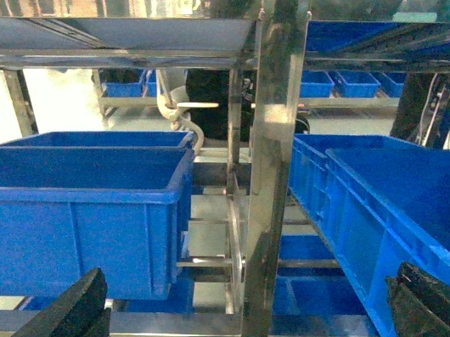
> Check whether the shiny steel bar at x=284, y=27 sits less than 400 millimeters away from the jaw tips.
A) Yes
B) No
A)
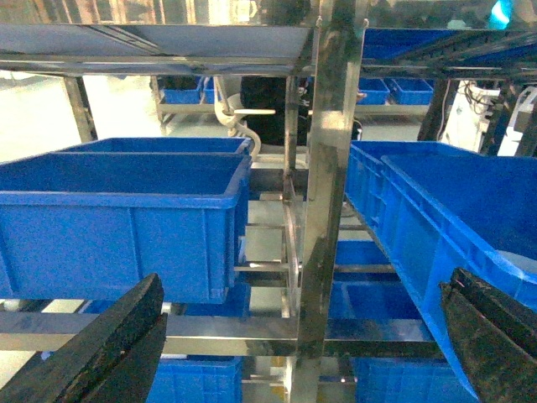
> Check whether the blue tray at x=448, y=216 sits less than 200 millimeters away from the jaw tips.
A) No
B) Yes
A)
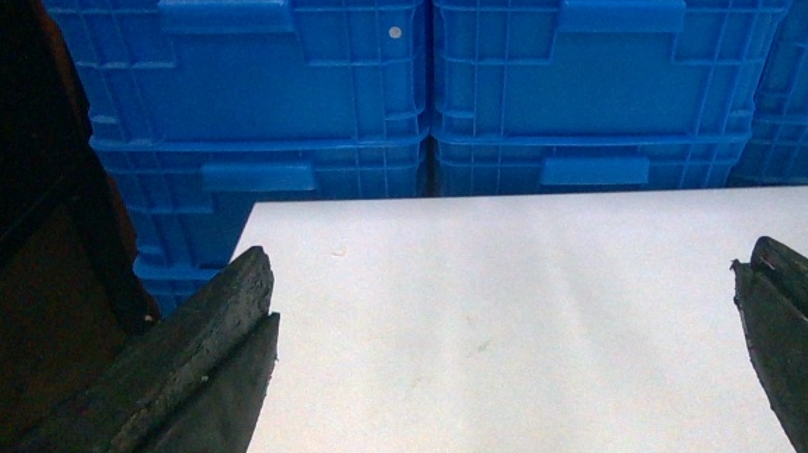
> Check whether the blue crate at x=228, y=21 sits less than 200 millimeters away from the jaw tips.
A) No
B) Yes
A)
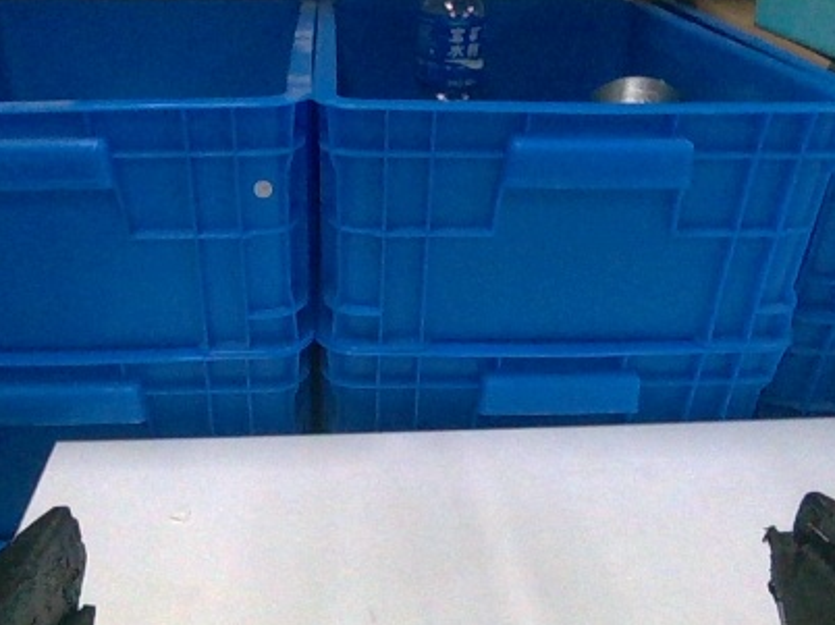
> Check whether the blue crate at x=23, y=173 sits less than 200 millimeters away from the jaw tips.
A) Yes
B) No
B)
